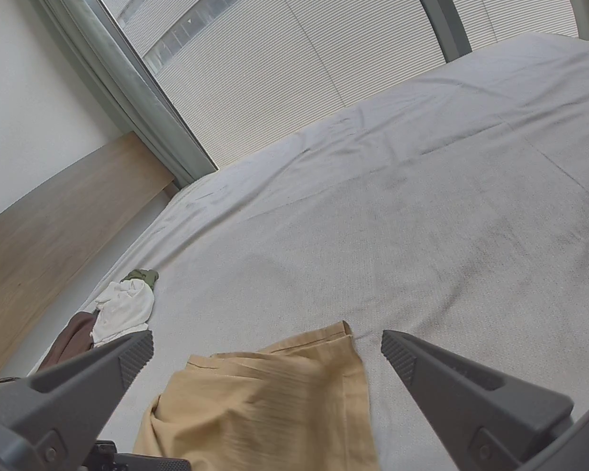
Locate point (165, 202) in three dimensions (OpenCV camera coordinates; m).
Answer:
(-0.764, -0.188, 1.322)

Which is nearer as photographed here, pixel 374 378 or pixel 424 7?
pixel 374 378

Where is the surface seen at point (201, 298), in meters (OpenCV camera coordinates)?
(-0.162, 0.114, 0.413)

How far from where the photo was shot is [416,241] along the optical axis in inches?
10.84

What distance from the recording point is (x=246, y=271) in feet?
1.343

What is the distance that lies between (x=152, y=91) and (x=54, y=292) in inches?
41.78

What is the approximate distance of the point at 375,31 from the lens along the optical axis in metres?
0.851

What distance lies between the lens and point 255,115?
1.172m

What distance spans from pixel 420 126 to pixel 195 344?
591mm

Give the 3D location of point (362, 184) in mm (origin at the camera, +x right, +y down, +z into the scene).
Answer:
(122, -89, 427)

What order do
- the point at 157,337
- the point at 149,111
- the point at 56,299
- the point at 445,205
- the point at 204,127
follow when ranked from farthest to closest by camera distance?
the point at 204,127, the point at 149,111, the point at 56,299, the point at 157,337, the point at 445,205

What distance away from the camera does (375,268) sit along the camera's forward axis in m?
0.281

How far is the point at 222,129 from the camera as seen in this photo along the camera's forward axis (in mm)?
1245

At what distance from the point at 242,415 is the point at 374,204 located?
12.53 inches

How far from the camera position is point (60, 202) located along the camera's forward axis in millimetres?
758

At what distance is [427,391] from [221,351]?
28.9 cm

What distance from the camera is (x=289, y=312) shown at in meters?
0.298

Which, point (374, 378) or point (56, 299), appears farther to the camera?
point (56, 299)

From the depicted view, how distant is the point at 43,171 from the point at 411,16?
1.794 metres

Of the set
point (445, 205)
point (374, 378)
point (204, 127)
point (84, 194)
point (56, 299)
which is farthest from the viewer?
point (204, 127)

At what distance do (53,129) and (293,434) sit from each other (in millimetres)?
1486

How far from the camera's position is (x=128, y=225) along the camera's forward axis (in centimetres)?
105.4

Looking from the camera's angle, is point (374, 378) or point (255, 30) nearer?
point (374, 378)
